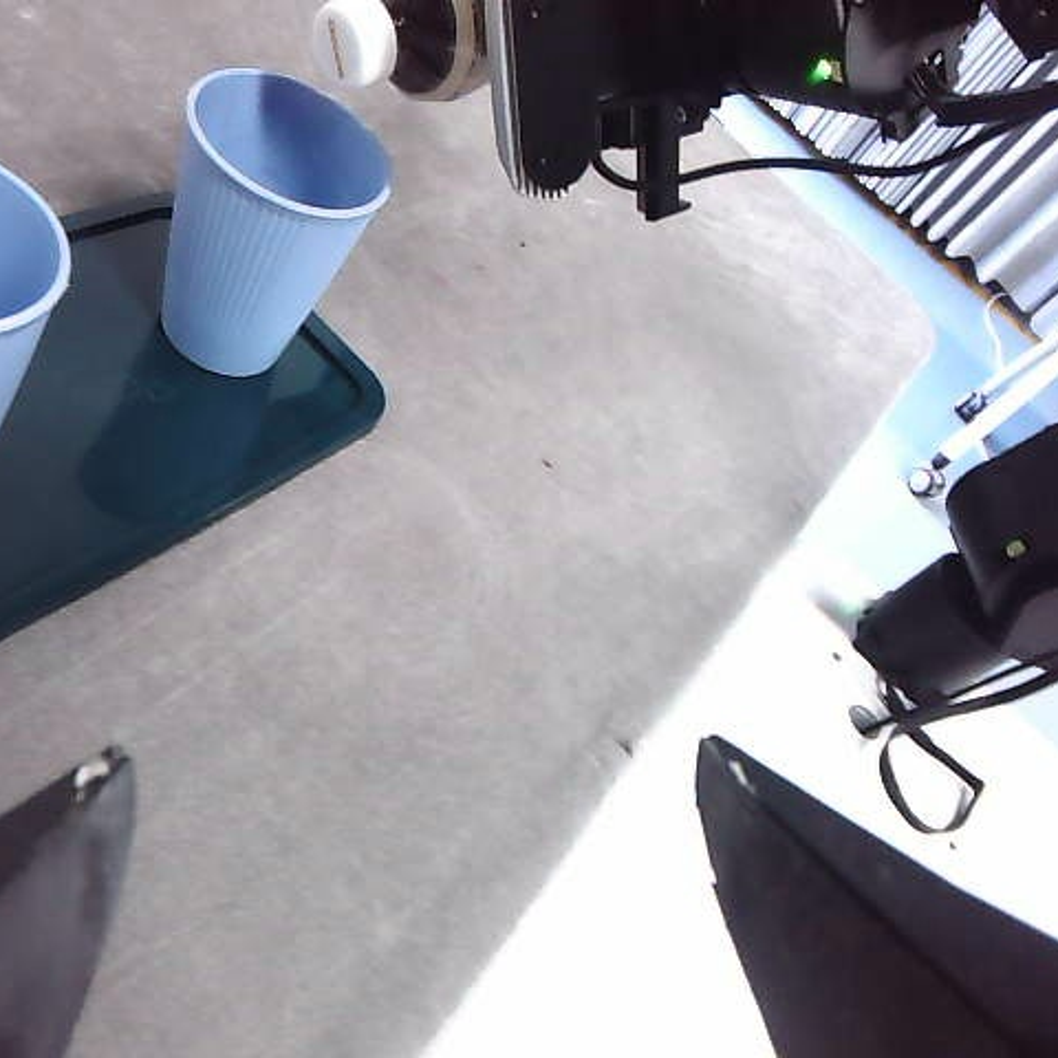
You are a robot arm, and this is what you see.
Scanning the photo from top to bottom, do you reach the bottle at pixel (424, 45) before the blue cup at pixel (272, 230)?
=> yes
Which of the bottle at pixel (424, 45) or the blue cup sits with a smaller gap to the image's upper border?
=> the bottle
